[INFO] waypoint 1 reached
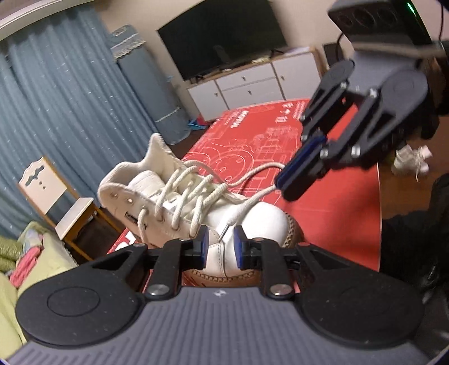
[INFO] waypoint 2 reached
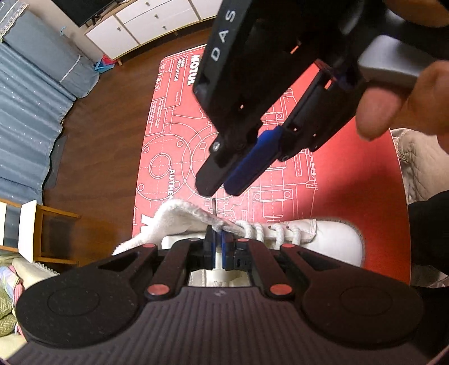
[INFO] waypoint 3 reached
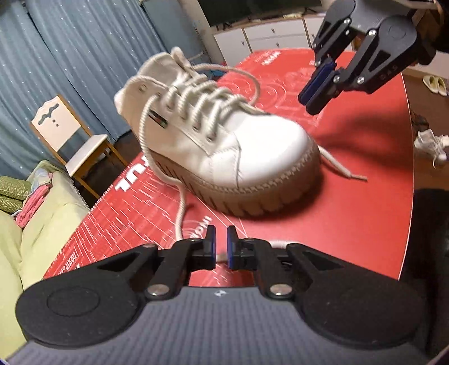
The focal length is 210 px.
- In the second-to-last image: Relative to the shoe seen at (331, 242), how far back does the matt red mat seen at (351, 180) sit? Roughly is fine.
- The matt red mat seen at (351, 180) sits 63 millimeters further back.
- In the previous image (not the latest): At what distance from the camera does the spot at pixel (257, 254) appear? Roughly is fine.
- Depth: 91 millimeters.
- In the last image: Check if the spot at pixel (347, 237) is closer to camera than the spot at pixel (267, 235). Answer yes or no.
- yes
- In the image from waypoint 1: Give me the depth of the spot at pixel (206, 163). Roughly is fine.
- The depth is 421 millimeters.
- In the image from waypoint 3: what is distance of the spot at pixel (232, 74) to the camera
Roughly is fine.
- About 452 millimeters from the camera.
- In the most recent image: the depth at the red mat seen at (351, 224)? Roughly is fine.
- The camera is 151 millimeters from the red mat seen at (351, 224).
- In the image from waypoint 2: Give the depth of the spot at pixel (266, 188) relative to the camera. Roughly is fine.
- Its depth is about 258 millimeters.
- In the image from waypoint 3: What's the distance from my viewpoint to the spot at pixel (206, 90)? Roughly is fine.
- It's 198 millimeters away.
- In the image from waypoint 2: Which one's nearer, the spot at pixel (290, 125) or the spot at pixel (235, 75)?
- The spot at pixel (235, 75).
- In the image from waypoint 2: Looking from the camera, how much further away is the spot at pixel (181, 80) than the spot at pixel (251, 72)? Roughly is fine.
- The spot at pixel (181, 80) is 292 millimeters farther back.
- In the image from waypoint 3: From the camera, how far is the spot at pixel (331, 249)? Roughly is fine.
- 146 millimeters from the camera.
